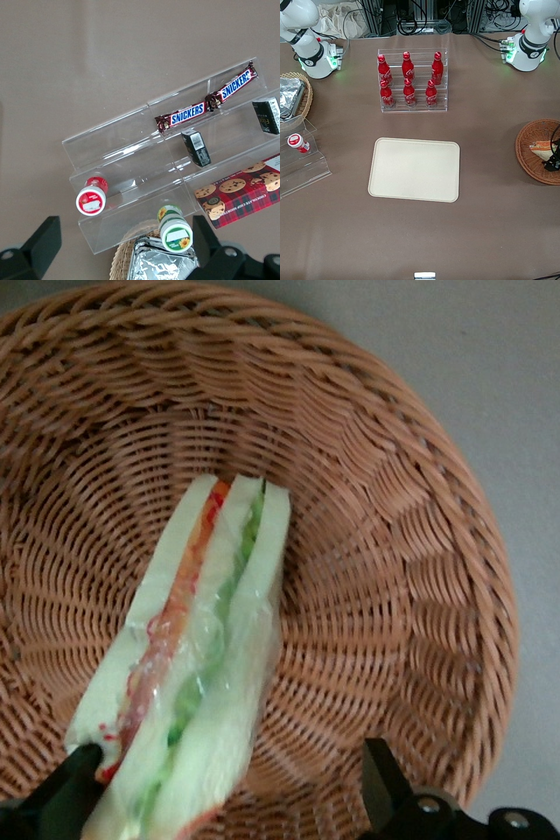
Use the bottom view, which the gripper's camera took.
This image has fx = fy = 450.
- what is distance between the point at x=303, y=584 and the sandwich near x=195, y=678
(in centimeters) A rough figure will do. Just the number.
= 8
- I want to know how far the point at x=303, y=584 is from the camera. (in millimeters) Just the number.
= 217
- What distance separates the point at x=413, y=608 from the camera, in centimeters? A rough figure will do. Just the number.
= 21
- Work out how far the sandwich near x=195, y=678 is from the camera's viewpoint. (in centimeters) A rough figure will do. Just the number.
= 15
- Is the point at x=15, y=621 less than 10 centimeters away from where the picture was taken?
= Nope
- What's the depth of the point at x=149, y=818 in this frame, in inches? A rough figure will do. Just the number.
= 5
